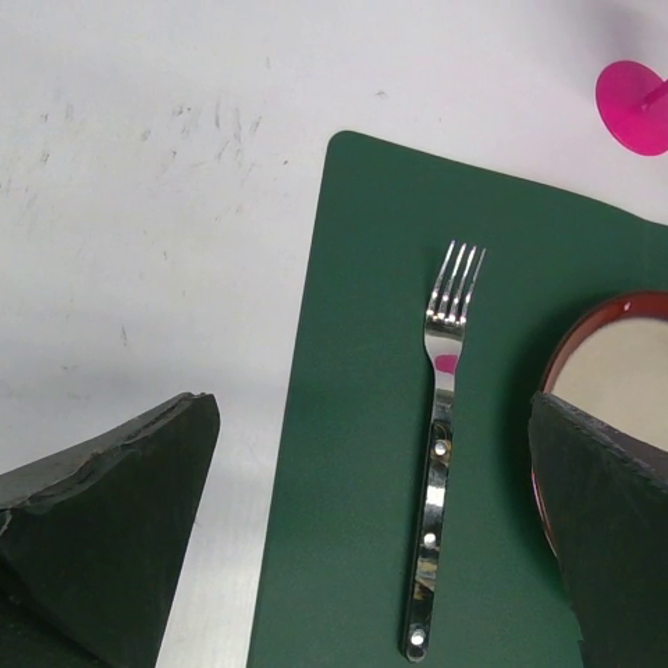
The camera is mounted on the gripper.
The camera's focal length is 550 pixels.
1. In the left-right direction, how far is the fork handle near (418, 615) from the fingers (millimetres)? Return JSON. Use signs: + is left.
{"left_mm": -25}
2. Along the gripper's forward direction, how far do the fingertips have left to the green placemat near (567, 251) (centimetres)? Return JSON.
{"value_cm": 18.4}
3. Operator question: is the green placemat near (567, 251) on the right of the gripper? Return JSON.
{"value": true}
